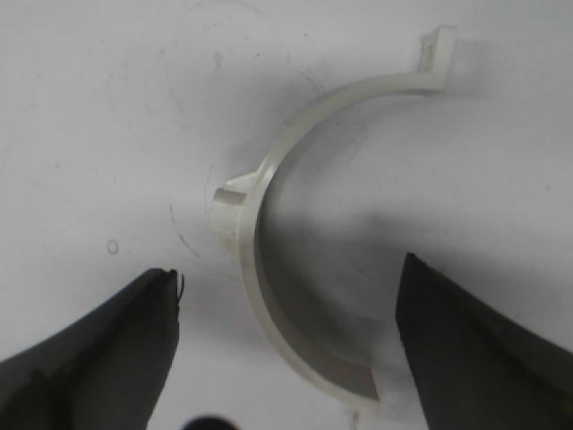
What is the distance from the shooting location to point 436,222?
0.563ft

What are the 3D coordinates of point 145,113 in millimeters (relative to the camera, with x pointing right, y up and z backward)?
(-55, 31, -170)

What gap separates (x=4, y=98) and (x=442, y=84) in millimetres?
162

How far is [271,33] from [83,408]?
5.36 inches

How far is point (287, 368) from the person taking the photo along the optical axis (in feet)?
0.59

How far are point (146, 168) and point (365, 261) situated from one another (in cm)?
9.4

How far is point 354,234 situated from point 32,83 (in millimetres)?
137

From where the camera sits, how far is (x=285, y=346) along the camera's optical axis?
0.523ft

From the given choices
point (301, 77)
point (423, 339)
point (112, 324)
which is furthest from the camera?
point (301, 77)

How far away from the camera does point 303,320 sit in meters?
0.18

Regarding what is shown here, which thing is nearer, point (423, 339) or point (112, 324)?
point (112, 324)

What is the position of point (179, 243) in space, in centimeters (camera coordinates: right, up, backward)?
(-4.3, -1.9, -17.5)

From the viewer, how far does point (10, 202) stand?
0.575 feet

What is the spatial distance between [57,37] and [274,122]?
88mm

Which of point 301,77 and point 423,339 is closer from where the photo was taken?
point 423,339

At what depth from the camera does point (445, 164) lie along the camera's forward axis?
16.9cm

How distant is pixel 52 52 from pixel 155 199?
0.220ft

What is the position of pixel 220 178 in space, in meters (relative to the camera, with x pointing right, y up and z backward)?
(-0.026, 0.006, -0.172)

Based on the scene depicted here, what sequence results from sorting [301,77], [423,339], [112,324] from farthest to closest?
[301,77], [423,339], [112,324]

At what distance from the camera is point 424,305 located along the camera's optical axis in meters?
0.11

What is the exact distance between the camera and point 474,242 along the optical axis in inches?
6.78

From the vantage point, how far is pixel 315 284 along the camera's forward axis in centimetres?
17.6
